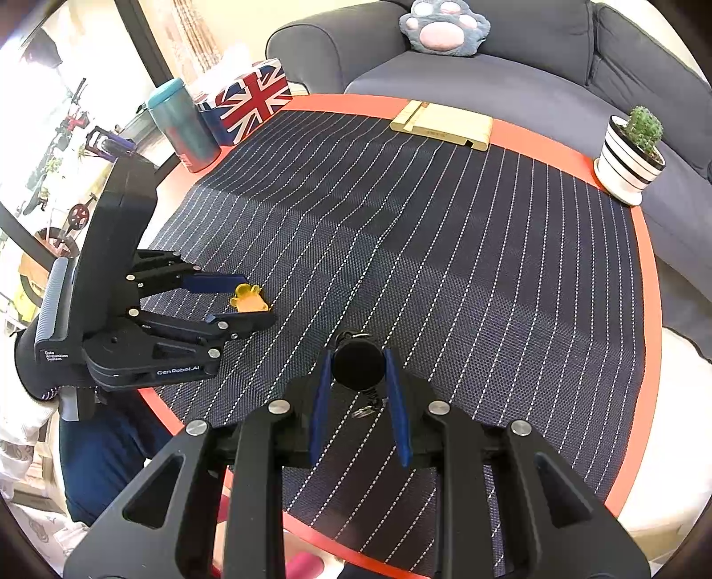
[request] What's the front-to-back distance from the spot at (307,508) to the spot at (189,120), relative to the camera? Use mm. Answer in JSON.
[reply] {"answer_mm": 146}
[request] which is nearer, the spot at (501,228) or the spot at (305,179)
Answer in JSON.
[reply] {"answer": "spot at (501,228)"}
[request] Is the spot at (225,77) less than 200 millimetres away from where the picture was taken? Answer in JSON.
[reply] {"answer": false}
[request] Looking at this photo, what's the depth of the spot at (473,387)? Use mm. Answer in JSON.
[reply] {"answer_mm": 169}
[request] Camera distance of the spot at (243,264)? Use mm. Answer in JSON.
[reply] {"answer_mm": 249}
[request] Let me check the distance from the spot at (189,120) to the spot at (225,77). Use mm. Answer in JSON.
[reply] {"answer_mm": 120}
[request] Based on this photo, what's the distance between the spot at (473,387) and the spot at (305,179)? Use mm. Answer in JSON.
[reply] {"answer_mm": 269}
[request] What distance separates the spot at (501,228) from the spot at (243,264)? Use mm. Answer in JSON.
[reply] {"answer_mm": 246}
